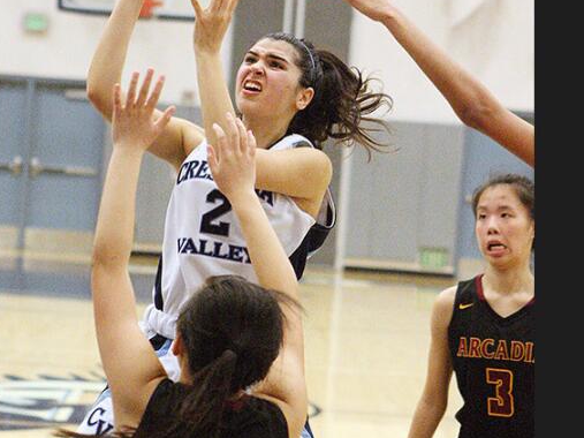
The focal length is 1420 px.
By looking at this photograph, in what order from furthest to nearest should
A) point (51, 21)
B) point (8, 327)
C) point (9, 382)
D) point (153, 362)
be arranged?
point (51, 21) → point (8, 327) → point (9, 382) → point (153, 362)

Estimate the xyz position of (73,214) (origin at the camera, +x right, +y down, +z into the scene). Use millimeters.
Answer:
(-2563, -50, 16566)

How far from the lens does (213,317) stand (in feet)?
8.17

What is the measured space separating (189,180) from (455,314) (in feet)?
2.48

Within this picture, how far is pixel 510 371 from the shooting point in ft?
11.5

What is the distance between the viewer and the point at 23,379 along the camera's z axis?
29.7ft

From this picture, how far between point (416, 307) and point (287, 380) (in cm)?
1240

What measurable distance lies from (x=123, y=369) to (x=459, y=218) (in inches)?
563

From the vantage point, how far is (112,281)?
102 inches

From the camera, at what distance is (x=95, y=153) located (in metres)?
16.6

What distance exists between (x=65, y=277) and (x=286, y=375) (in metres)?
12.8

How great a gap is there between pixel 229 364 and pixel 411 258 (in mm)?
14534

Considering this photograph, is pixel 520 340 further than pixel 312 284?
No

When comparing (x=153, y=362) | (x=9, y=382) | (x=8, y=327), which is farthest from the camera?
(x=8, y=327)

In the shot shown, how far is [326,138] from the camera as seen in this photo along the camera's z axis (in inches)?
151

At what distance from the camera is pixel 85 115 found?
53.7ft

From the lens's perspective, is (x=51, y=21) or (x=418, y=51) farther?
(x=51, y=21)

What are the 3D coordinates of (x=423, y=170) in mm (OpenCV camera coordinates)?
(1521, -564, 16600)

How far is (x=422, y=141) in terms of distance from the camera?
651 inches

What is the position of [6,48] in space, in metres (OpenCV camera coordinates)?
(-3.25, -1.94, 16.18)

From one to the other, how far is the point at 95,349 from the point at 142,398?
799cm

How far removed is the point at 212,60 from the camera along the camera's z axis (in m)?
3.42
